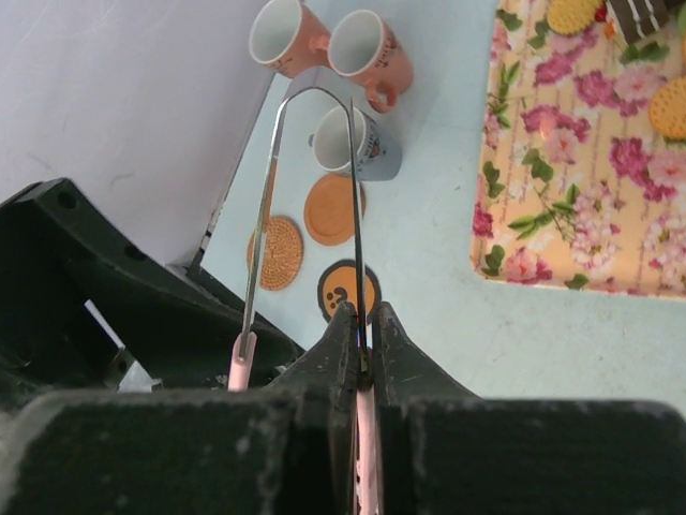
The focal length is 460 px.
**Give the depth of the surface at (393, 97) relative to the camera. In mm, please.**
511 mm

**What's the 3D distance the surface at (180, 101) to the surface at (539, 486)? In mm, please.**
728 mm

**Estimate the camera's range to the surface at (192, 87). In mm, please.**
676 mm

**How far is the surface at (92, 142) from me, looking through this camera? In mm, please.**
619 mm

**Estimate the camera's range to the surface at (643, 197). In mm, please.**
362 mm

**Is it the case that the surface at (180, 101) lies farther from the camera than the surface at (489, 243)? Write 1 for yes and 0 for no.**
1

**Can you estimate how far the surface at (192, 87) is from the surface at (393, 97)? In mm, please.**
326 mm

